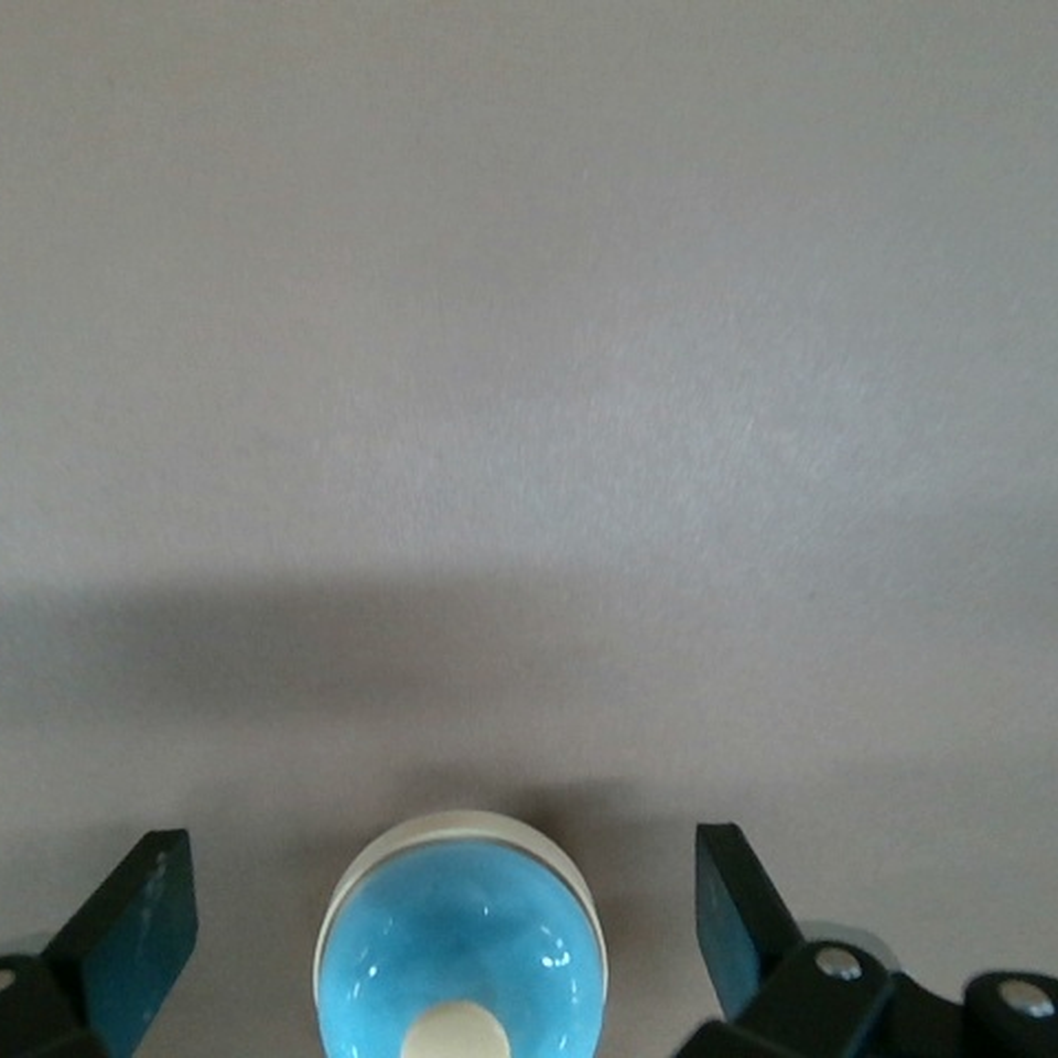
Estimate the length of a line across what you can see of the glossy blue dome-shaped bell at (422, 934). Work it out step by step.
Physical size ≈ 5.7 cm
Endpoints: (320, 934), (600, 934)
Size in pixels = 600 − 320 = 280 px
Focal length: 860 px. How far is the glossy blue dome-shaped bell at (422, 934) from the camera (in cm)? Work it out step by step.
Distance = focal length × physical size ÷ size in pixels = 860 × 5.7 ÷ 280 = 17.5 cm
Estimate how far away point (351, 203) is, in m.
0.20
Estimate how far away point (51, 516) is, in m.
0.19
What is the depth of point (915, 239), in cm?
19.6
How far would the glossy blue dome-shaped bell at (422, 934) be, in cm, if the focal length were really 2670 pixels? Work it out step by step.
Distance = focal length × physical size ÷ size in pixels = 2670 × 5.7 ÷ 280 = 54.4 cm
